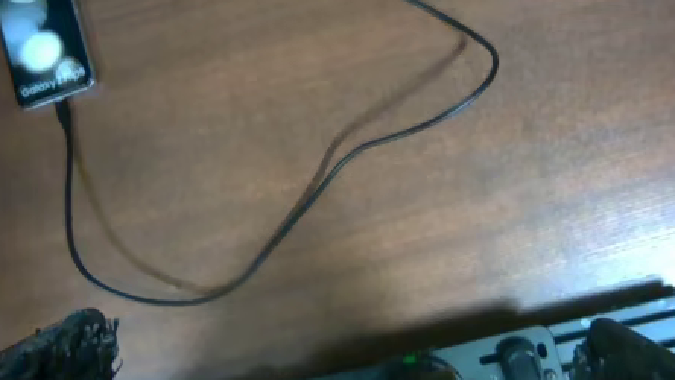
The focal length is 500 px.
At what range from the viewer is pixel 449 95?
379 millimetres

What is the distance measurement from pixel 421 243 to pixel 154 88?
0.828 ft

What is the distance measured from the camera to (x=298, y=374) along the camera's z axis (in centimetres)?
39.0

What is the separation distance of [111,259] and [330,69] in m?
0.236

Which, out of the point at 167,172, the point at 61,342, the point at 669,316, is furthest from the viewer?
the point at 167,172

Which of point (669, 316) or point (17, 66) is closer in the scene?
point (669, 316)

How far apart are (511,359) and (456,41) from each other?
0.777 ft

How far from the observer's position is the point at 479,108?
376mm

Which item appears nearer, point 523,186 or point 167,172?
point 523,186

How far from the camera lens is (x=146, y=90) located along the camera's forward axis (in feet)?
1.345

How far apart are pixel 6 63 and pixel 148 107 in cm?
13.9

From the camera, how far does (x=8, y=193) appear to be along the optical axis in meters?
0.424

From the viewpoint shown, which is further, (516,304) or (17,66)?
(17,66)

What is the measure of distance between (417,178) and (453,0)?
0.144 metres

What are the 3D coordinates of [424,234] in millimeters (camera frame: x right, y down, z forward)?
(67, 34, 380)

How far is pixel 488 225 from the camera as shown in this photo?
374 mm

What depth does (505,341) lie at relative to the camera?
0.351 meters

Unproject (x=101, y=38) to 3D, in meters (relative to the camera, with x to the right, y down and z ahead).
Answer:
(-0.201, -0.129, 0.416)

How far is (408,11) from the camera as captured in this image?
0.384 meters

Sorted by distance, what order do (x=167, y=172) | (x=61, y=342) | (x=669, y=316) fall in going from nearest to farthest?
(x=61, y=342) < (x=669, y=316) < (x=167, y=172)

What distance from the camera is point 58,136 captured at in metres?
0.419

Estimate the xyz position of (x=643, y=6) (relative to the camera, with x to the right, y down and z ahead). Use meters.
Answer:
(0.236, -0.141, 0.362)

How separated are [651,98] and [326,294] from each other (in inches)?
11.38
